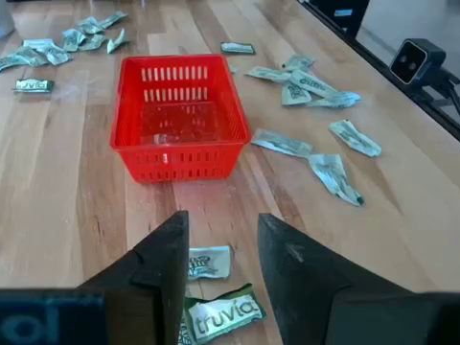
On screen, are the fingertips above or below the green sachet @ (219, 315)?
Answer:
above
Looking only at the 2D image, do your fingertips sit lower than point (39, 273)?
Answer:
no
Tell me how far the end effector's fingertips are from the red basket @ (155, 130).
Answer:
251 millimeters
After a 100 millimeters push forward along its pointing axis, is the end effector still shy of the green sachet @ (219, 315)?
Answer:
no
